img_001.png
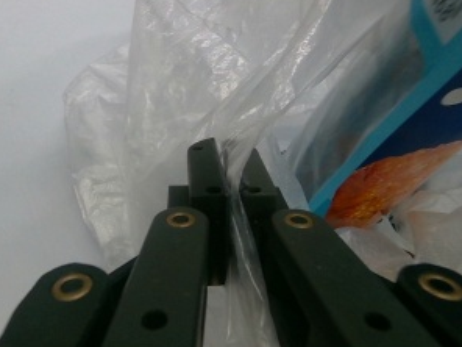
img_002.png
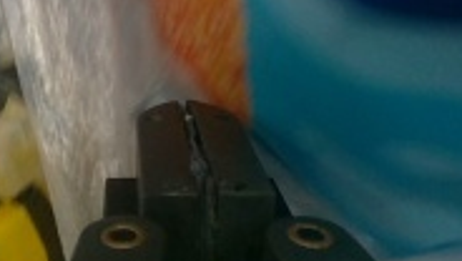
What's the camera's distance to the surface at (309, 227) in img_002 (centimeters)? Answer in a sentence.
I'd estimate 7.7 cm.
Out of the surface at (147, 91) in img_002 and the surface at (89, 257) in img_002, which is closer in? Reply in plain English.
The surface at (89, 257) in img_002, by the look of it.
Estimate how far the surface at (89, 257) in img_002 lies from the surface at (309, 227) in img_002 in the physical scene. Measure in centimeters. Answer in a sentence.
They're about 3.0 cm apart.
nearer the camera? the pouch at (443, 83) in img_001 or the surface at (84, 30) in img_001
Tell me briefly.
Closer: the pouch at (443, 83) in img_001
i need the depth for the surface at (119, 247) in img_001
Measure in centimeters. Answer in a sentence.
I'd say 17.8 cm.
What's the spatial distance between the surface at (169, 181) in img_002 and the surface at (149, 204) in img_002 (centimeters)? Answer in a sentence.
They're about 0.5 cm apart.
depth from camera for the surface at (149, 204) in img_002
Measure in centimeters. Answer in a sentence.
It's roughly 7.8 cm from the lens.
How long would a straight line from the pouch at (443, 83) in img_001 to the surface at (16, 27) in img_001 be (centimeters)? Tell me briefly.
Just about 29.7 cm.
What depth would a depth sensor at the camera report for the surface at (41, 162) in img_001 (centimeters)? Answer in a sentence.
That's 19.8 cm.
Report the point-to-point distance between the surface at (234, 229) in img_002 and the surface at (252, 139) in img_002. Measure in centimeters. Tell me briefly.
Just about 1.9 cm.
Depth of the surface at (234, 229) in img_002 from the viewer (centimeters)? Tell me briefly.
Maybe 7.9 cm.
